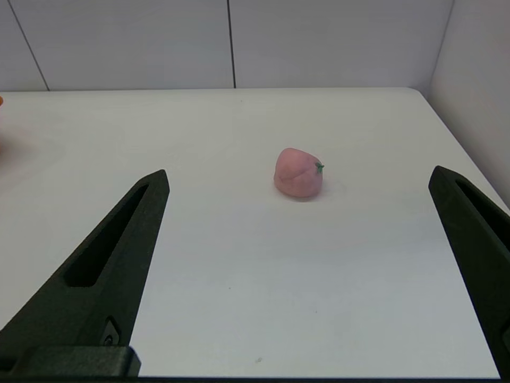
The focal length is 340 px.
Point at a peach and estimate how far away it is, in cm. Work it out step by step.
Location: (298, 173)
Edges: (294, 198), (303, 151)
Size in pixels = sqrt((303 - 294)^2 + (198 - 151)^2) = 48 px
Real size ≈ 5.3 cm
Distance from the camera = focal length * real size / size in pixels = 340 * 5.3 / 48 = 37.5 cm
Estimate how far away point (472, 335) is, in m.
0.262
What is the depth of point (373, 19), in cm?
57.1
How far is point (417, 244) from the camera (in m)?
0.337
